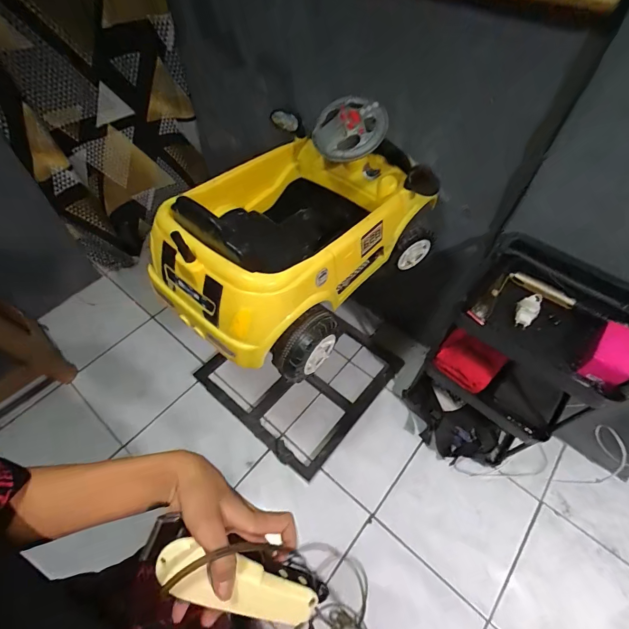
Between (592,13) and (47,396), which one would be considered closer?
(592,13)

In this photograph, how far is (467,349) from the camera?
1.048 meters

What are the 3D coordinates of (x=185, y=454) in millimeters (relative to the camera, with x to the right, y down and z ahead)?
(-127, 137, 348)

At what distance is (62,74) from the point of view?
122.9 centimetres

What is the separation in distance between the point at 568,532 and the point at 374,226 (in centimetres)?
116.2

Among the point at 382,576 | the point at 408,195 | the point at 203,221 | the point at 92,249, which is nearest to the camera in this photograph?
the point at 203,221

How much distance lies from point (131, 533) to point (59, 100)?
151.7 cm

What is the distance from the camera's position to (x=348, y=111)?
785mm

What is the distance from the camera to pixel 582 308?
2.771 ft

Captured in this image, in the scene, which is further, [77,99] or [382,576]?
[77,99]

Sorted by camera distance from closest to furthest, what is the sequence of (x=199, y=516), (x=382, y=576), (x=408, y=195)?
(x=199, y=516), (x=408, y=195), (x=382, y=576)

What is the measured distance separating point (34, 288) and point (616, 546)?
8.375ft

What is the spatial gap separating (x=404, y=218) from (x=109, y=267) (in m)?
1.541

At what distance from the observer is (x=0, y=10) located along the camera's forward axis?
3.636ft

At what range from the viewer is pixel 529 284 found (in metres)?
0.896

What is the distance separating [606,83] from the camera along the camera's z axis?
65.1cm

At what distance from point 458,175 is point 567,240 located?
0.304 metres

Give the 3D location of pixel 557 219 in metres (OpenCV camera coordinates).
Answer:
(0.578, -0.226, 0.838)

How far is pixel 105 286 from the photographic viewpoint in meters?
1.673

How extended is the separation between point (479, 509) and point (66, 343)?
5.926ft

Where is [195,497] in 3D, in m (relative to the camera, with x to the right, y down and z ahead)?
(-0.105, 0.162, 0.314)

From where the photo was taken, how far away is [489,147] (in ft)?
2.725

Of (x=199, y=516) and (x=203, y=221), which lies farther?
(x=203, y=221)
